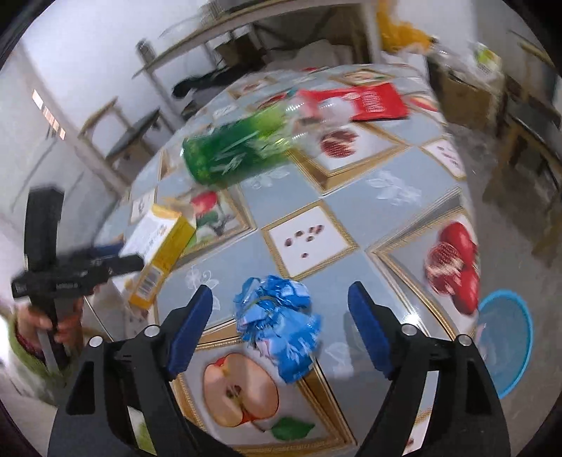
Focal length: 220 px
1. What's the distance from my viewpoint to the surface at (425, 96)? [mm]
269 mm or so.
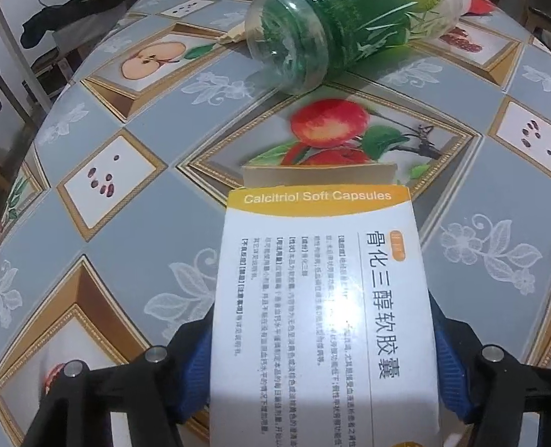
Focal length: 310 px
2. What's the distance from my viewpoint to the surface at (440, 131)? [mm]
161 mm or so.
